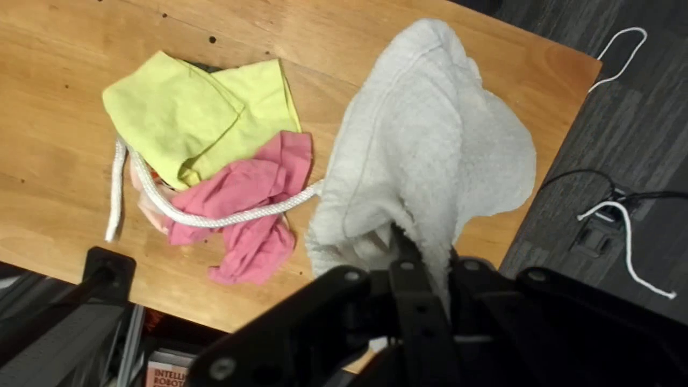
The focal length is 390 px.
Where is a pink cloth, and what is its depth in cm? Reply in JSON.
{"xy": [256, 181], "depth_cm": 50.0}
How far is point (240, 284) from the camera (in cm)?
65.4
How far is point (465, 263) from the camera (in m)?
0.129
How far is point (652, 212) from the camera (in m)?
1.626
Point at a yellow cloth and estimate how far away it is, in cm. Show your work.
Position in the image: (194, 117)
Edges: (127, 142), (280, 67)
Size in the image = √((280 − 127)² + (142 − 67)²) = 170 px
True size ≈ 22.1 cm
Depth = focal length × true size / size in the image = 390 × 22.1 / 170 = 50.7 cm
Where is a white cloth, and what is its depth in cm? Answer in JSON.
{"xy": [431, 167], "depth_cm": 15.2}
